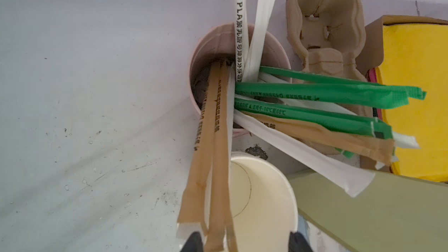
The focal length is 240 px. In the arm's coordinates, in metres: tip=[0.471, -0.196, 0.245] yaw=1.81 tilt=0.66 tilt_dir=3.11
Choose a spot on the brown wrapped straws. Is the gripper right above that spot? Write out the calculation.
Brown wrapped straws: at (209, 159)
Where the gripper would land: (240, 237)
Gap right in the image ≈ -0.013 m
Gap up in the image ≈ 0.031 m
Image right, in the arm's axes = (cos(yaw), sin(yaw)) = (cos(1.81), sin(1.81)) = (-0.237, 0.972)
Image up, in the arm's axes = (-sin(yaw), cos(yaw)) = (-0.972, -0.237)
Move = gap right × image right + gap up × image up = -0.013 × (-0.237, 0.972) + 0.031 × (-0.972, -0.237) = (-0.027, -0.020) m
Goal = tip + move = (0.471, -0.196) + (-0.027, -0.020) = (0.444, -0.216) m
Distance to move = √((-0.027)² + (-0.020)²) = 0.034 m
Lined up (within 0.02 m)? 0.034 ≥ 0.02, so no
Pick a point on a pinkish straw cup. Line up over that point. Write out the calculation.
Pinkish straw cup: at (206, 51)
Where the gripper would land: (240, 237)
Gap right in the image ≈ -0.014 m
Gap up in the image ≈ 0.126 m
Image right, in the arm's axes = (cos(yaw), sin(yaw)) = (cos(1.81), sin(1.81)) = (-0.237, 0.972)
Image up, in the arm's axes = (-sin(yaw), cos(yaw)) = (-0.972, -0.237)
Move = gap right × image right + gap up × image up = -0.014 × (-0.237, 0.972) + 0.126 × (-0.972, -0.237) = (-0.119, -0.043) m
Goal = tip + move = (0.471, -0.196) + (-0.119, -0.043) = (0.352, -0.239) m
Distance to move = √((-0.119)² + (-0.043)²) = 0.127 m
Already lined up (within 0.02 m)? 0.127 ≥ 0.02, so no
